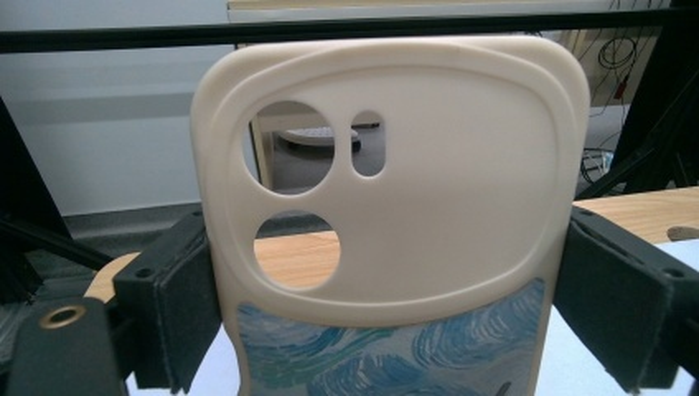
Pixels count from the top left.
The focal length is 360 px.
- pixel [558, 225] ↔ the cream phone case near [412, 180] distance: 35 mm
- sensor-to-cream phone case near [412, 180] distance: 72 mm
- depth of pixel [358, 32]: 850 mm
- pixel [558, 225] depth: 78 mm
- pixel [297, 289] z-depth: 77 mm
- real distance pixel [681, 51] to pixel [358, 32]: 986 mm
